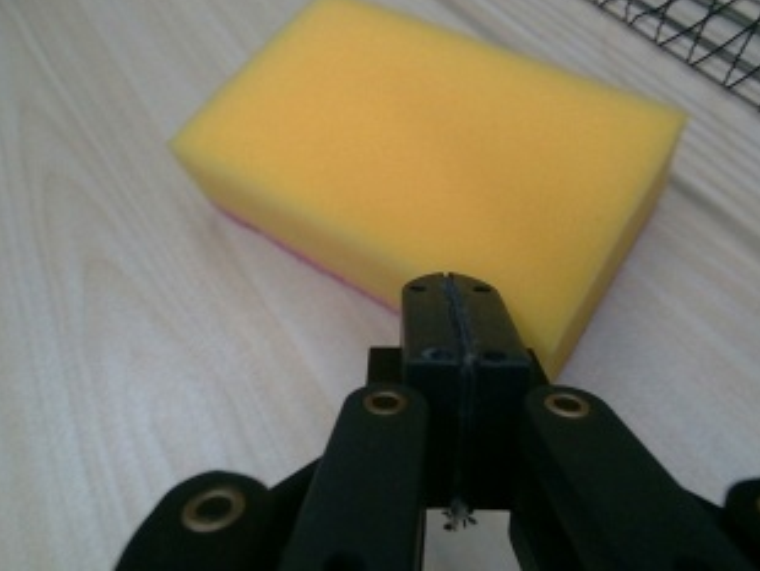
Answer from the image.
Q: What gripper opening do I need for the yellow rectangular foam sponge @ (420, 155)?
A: 2.8 inches.
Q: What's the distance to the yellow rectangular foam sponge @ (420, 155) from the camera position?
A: 5.0 inches.
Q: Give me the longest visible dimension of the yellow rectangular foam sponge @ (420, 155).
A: 4.3 inches.
